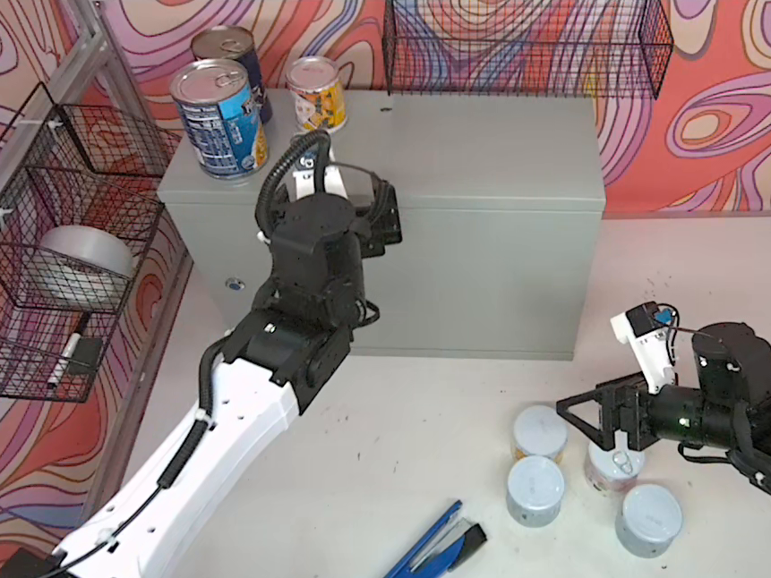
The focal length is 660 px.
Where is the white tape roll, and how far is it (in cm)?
(82, 260), 72.9 cm
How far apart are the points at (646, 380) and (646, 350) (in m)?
0.034
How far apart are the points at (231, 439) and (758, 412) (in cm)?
44.9
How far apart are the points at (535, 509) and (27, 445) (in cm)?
64.4
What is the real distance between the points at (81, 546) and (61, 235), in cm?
46.7
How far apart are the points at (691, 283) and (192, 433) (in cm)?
90.1
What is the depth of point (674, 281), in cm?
115.1
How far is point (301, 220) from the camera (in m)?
0.533
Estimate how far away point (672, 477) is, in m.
0.905
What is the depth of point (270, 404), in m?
0.499
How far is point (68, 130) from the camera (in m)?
0.857
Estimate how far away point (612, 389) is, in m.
0.665
